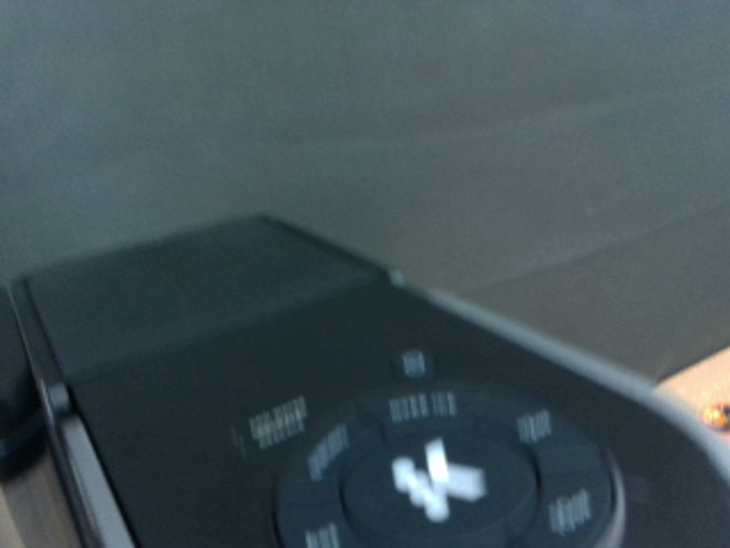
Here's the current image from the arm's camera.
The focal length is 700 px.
Which of the two, the spot at <605, 51> or the spot at <439, 380>, is further from the camera? Answer in a sentence.
Answer: For the spot at <605, 51> versus the spot at <439, 380>, the deeper object is the spot at <605, 51>.
How far is the spot at <669, 85> from where the picture was taken? Answer in a sentence.
Answer: Measured from the camera, the spot at <669, 85> is 57.5 centimeters away.
Which one is closer to the lens, the spot at <220, 133> or the spot at <564, 425>, in this image? Answer in a sentence.
Answer: The nearer to the camera, of the spot at <220, 133> and the spot at <564, 425>, is the spot at <564, 425>.
How far from the camera would you say the spot at <653, 270> is? Answer in a sentence.
Answer: From the viewpoint of this photo, the spot at <653, 270> is 64.3 centimeters away.
I want to know how far the spot at <249, 460> is from the camera. Answer in a sentence.
Answer: In camera coordinates, the spot at <249, 460> has a depth of 15.7 centimeters.
